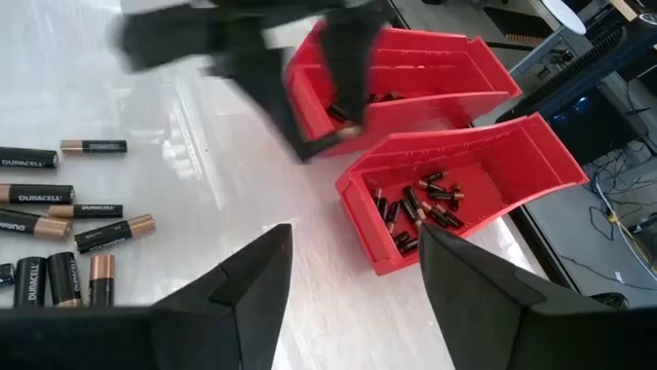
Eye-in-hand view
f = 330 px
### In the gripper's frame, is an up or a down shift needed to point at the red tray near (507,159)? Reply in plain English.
Shift down.

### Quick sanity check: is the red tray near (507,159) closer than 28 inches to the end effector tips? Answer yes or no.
yes

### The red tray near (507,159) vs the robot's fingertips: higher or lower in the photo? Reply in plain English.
In the photo, the red tray near (507,159) appears higher than the robot's fingertips.

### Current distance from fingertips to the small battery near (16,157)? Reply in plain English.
approx 10.3 inches

